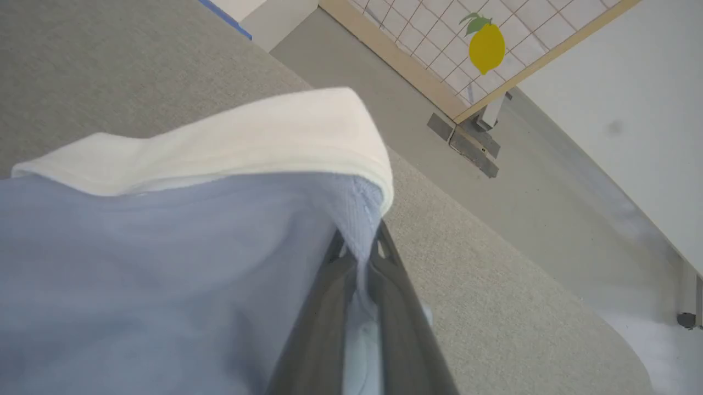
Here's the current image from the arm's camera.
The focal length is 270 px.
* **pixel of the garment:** (164, 263)
